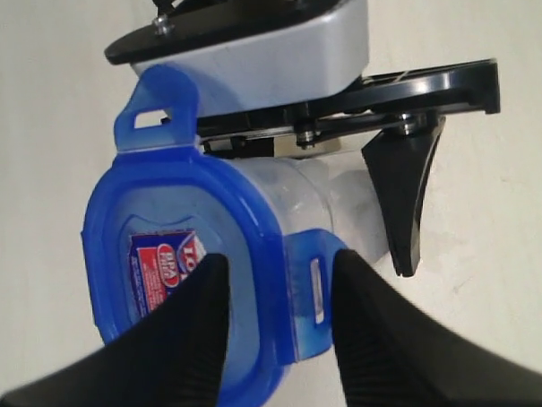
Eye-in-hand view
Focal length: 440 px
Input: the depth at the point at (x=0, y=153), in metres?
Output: Roughly 0.325 metres from the viewpoint.
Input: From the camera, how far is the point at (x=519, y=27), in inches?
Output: That's 10.7 inches.
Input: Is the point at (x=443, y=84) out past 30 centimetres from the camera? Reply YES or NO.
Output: NO
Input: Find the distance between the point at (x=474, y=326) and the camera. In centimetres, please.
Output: It's about 26.8 centimetres away.
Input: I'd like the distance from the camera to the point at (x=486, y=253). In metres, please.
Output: Depth: 0.268 metres.
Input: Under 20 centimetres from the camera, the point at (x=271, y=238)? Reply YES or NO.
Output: YES
